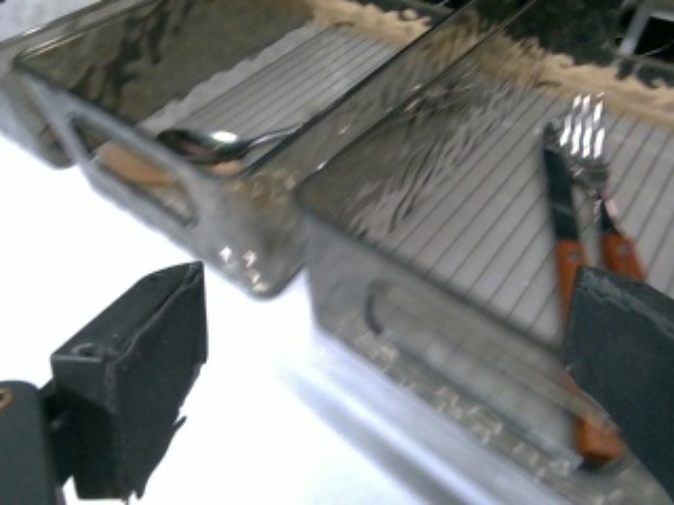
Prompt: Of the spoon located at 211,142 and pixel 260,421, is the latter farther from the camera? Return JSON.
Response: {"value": false}

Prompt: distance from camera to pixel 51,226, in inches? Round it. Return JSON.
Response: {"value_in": 10}

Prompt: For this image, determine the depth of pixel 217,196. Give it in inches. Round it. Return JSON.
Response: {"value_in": 7}

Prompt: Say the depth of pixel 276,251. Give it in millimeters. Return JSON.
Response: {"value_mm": 199}

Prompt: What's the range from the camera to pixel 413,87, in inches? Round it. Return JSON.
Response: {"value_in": 9}

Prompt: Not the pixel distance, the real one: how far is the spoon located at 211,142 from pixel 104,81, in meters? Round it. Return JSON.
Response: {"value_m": 0.07}

